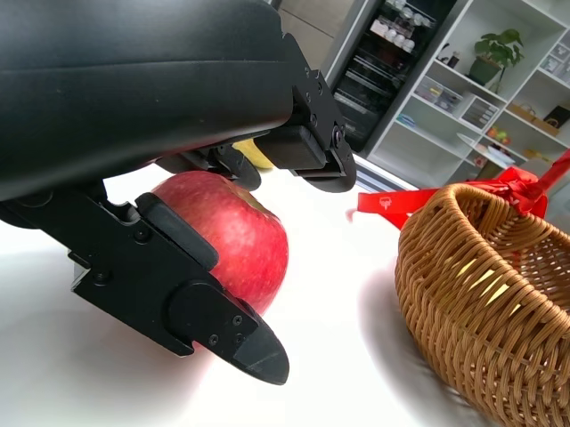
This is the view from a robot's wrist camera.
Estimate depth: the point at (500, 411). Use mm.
173 mm
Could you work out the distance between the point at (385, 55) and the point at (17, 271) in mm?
3435 mm
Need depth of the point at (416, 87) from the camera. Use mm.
3211 mm
